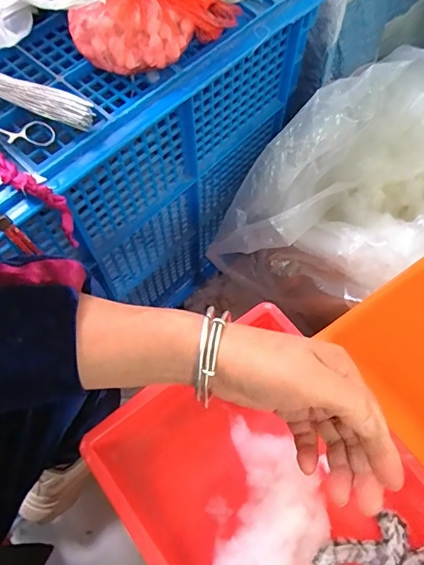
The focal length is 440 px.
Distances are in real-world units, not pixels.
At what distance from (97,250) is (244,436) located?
11.04 inches

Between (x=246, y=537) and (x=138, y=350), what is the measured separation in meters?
0.240

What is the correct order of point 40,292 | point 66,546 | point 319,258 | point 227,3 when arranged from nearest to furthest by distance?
point 40,292 < point 227,3 < point 319,258 < point 66,546

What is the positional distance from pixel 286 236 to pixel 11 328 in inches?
15.19

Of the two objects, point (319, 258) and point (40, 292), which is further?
point (319, 258)

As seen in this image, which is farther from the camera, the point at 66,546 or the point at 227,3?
the point at 66,546

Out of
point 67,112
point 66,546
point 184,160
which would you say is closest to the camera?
point 67,112

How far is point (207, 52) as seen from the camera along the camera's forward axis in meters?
0.478

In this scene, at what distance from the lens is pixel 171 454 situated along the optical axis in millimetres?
484

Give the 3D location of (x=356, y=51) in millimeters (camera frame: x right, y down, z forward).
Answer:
(215, -343, 647)

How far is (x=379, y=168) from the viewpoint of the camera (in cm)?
72.5

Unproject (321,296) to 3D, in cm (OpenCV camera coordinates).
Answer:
(15.5, 2.0, 61.8)

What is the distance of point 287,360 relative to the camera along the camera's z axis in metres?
0.260

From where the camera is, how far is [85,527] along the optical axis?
757mm

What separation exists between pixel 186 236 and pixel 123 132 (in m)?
0.288

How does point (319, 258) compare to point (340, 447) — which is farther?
point (319, 258)

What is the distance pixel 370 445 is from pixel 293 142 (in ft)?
1.343

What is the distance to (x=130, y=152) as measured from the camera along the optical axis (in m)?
0.474

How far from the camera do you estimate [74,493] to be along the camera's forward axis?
0.691 metres

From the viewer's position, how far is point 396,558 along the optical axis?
0.446 metres

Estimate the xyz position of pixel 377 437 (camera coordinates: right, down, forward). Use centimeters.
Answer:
(10.2, 9.5, 26.6)

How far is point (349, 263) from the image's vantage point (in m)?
0.606

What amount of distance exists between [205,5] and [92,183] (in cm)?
21.6
